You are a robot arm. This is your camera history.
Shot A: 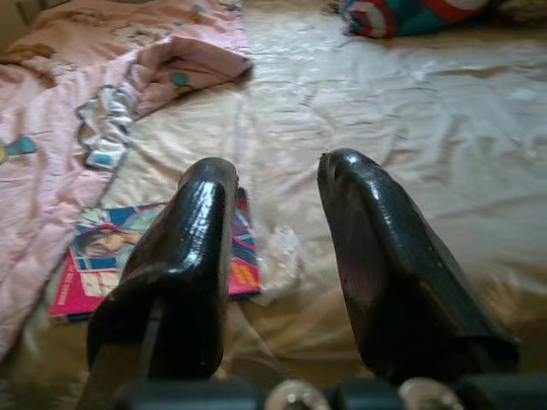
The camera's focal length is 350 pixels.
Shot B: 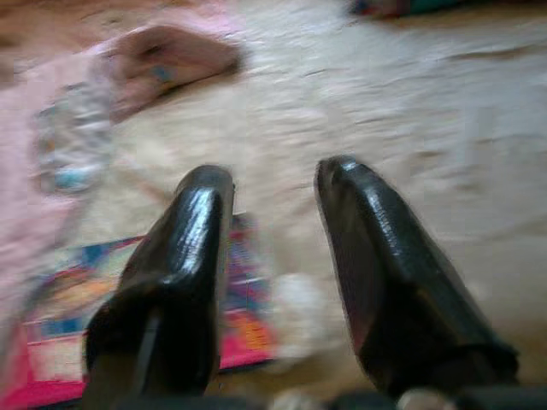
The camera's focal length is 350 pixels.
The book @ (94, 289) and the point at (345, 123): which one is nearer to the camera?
book @ (94, 289)
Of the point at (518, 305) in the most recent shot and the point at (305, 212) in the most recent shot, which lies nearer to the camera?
point at (518, 305) in the most recent shot
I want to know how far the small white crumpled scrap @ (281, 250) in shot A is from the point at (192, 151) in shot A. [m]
0.256
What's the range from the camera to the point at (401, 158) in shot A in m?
0.537
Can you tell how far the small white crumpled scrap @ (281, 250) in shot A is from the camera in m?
0.383
